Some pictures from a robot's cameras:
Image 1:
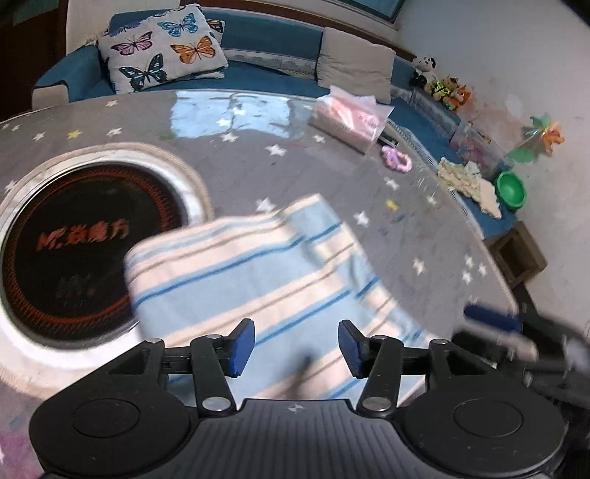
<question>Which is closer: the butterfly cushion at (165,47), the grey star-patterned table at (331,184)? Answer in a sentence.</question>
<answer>The grey star-patterned table is in front.</answer>
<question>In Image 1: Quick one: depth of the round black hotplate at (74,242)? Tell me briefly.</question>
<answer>Looks like 8.5 inches.</answer>
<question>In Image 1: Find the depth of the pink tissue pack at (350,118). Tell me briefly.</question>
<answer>Depth: 17.1 inches.</answer>
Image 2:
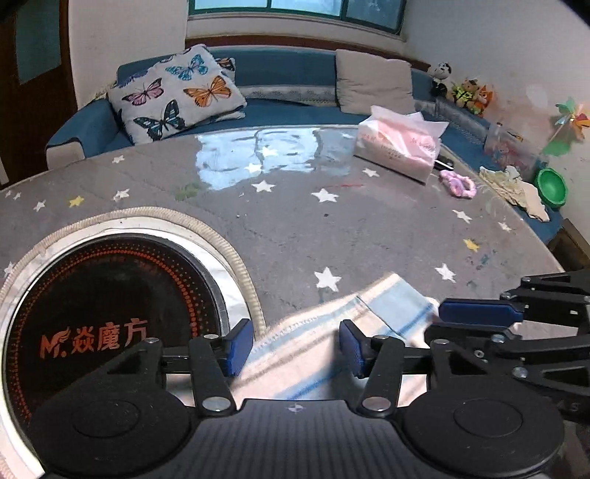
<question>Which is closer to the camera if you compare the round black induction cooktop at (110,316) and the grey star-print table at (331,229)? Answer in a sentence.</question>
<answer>The round black induction cooktop is the nearer one.</answer>
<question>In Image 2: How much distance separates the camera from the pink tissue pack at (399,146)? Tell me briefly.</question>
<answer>14.1 inches or so.</answer>
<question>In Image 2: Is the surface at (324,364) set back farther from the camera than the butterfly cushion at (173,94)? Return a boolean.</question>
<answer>false</answer>
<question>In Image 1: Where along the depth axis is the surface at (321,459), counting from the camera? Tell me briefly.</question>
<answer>1.7 inches.</answer>
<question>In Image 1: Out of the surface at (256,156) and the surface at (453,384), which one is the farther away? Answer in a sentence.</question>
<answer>That's the surface at (256,156).</answer>
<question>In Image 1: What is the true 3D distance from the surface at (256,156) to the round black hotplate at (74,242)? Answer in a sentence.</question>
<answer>I get 10.3 inches.</answer>
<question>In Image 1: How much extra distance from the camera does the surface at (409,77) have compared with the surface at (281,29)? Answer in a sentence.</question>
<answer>My estimate is 18.7 inches.</answer>
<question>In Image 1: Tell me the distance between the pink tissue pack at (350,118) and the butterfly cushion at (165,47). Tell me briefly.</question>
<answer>Close to 48.0 inches.</answer>
